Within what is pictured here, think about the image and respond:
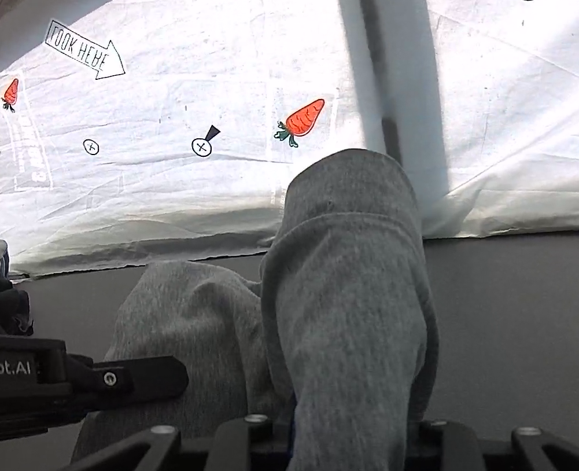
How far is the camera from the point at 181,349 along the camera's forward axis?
0.536 ft

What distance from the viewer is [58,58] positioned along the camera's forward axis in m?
0.508

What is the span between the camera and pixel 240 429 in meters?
0.089

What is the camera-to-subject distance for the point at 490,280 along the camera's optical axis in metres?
0.382

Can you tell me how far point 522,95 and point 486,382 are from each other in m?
0.281

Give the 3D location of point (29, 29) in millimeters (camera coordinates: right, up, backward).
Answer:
(-381, 306, -488)

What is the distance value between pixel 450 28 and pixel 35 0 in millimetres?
533

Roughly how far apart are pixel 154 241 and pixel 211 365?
50.1cm

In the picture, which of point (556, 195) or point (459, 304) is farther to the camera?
point (556, 195)

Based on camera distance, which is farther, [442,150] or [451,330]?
[442,150]

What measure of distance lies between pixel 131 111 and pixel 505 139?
457mm

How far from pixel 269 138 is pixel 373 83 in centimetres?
14.3

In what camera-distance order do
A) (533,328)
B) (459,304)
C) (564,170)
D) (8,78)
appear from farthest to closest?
(8,78) > (564,170) > (459,304) > (533,328)

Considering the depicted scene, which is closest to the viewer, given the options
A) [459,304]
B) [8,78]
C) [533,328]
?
[533,328]

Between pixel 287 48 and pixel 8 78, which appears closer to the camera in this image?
pixel 287 48

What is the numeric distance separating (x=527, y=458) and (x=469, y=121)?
0.399 metres

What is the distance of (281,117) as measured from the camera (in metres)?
0.480

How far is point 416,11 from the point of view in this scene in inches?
14.24

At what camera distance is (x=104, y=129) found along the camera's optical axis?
56.6 centimetres

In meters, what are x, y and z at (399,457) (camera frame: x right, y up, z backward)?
(0.024, -0.050, -0.086)

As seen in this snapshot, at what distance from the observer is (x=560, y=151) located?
39.9 cm

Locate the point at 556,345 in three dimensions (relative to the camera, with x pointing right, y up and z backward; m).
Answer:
(0.212, -0.083, -0.288)

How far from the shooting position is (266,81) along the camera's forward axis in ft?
1.507
